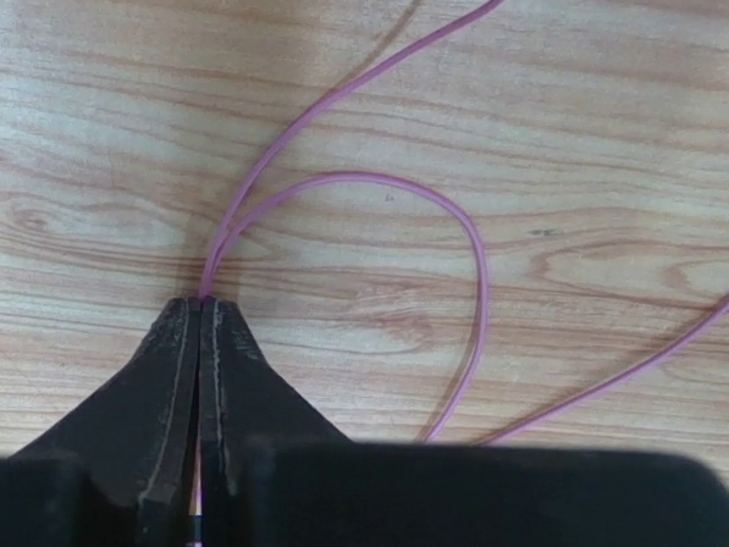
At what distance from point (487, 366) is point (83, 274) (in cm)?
8.1

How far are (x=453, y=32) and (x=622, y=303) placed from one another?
0.063 meters

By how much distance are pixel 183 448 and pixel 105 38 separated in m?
0.068

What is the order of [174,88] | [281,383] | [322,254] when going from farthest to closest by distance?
1. [322,254]
2. [174,88]
3. [281,383]

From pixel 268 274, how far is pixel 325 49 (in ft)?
0.141

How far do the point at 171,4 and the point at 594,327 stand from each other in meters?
0.099

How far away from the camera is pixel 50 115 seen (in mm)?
123

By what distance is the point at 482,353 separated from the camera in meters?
0.161

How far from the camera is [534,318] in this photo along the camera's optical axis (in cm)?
15.8

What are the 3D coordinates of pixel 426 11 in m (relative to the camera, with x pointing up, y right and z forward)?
(0.040, 0.009, 0.123)

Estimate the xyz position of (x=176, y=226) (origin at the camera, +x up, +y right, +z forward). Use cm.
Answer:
(0.8, -3.4, 13.8)

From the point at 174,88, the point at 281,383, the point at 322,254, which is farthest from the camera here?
the point at 322,254

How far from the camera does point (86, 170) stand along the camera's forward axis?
129mm

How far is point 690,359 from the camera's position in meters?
0.168

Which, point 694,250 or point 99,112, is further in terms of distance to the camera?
point 694,250

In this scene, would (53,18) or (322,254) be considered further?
(322,254)

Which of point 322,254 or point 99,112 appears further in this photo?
point 322,254

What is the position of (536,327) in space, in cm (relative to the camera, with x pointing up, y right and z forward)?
(-1.0, 3.1, 15.9)

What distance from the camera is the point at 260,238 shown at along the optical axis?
14.1cm

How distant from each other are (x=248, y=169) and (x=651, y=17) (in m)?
0.066

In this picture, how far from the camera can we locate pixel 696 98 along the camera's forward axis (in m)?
0.137

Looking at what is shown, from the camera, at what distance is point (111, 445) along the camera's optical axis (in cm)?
7.9

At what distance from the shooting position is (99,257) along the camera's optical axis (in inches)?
5.47
